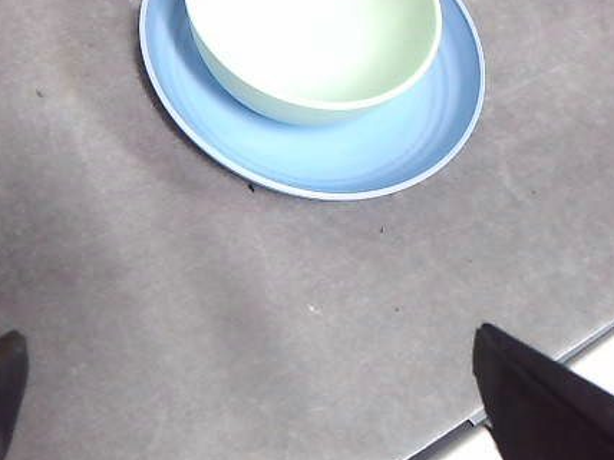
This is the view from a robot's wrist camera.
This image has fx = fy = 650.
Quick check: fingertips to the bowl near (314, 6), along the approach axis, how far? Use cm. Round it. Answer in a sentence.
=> The approach-axis offset between the TCP and the bowl near (314, 6) is 31 centimeters.
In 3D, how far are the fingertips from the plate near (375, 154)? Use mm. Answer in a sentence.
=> The gap from the gripper tips to the plate near (375, 154) is around 256 millimeters.
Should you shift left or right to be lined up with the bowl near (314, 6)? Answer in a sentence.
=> The bowl near (314, 6) is positioned to the gripper's right.
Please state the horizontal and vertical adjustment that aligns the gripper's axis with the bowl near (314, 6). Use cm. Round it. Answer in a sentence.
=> The in-plane displacement from the gripper axis to the bowl near (314, 6) amounts to 4 centimeters right and 4 centimeters up.
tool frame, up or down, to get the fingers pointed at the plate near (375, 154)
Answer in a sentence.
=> In the gripper frame, pointing straight at the plate near (375, 154) requires the gripper to move down.
